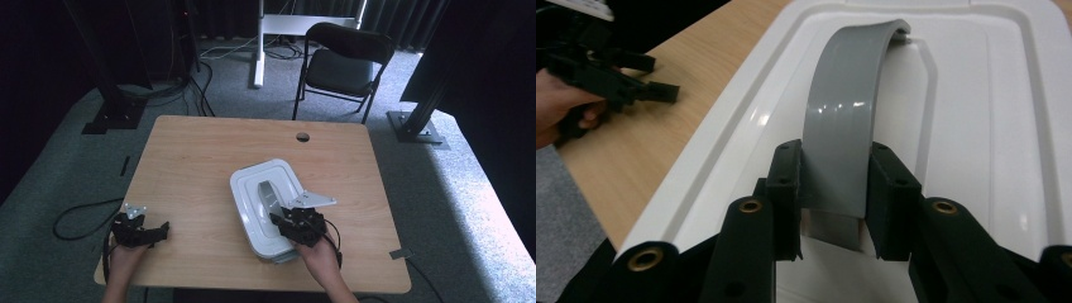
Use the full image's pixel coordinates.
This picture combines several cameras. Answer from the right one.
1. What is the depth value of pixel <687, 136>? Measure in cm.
~32.8 cm
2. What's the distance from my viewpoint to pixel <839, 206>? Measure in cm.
~10.5 cm
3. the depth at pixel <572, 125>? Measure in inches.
~13.1 in
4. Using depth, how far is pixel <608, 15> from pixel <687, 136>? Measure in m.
~0.150 m
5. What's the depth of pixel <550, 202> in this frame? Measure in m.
~1.098 m
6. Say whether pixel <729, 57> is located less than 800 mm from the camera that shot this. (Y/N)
Y
